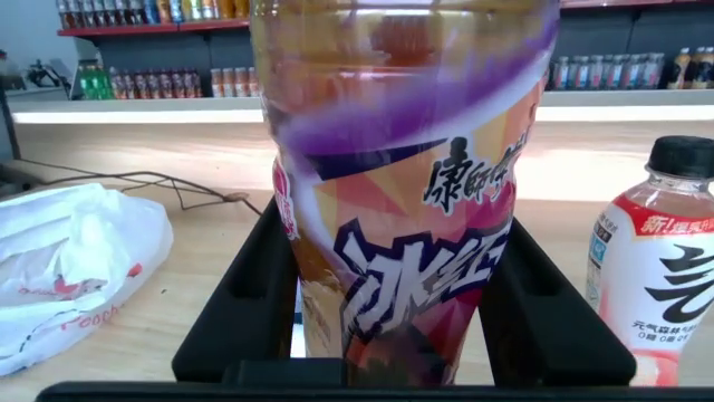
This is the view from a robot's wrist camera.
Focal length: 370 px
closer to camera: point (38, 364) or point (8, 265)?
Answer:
Point (38, 364).
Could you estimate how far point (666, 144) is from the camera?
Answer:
0.194 m.
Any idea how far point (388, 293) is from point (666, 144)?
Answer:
0.203 m.
